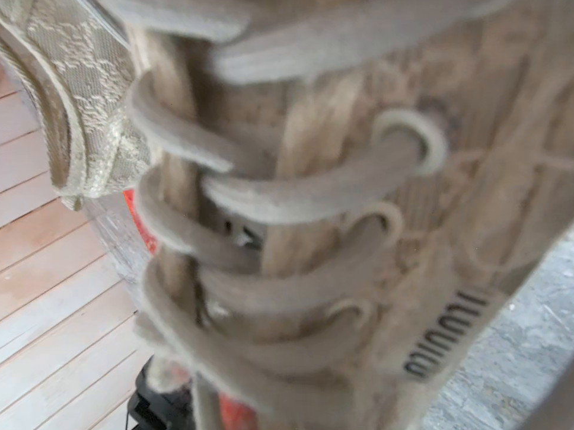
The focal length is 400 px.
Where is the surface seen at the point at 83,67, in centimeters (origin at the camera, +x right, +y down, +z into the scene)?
(-8.3, -5.5, 15.4)

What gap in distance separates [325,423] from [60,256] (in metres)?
0.82

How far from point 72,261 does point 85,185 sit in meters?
0.68

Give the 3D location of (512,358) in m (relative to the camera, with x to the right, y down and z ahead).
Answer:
(0.084, 0.051, 0.159)

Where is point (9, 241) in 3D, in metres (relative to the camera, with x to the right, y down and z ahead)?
(-0.512, 0.046, 0.691)

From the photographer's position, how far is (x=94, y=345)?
0.82m

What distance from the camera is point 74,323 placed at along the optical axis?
0.79m

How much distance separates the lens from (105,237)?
0.65 meters

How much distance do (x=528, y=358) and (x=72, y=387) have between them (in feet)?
2.93

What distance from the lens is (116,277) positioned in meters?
0.83

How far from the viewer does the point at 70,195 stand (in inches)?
7.27

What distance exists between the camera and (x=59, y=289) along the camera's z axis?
75.9 centimetres

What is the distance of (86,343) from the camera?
0.81 m

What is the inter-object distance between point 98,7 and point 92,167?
66 mm

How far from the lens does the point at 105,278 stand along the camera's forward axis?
81.5 cm

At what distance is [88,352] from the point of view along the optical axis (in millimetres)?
814
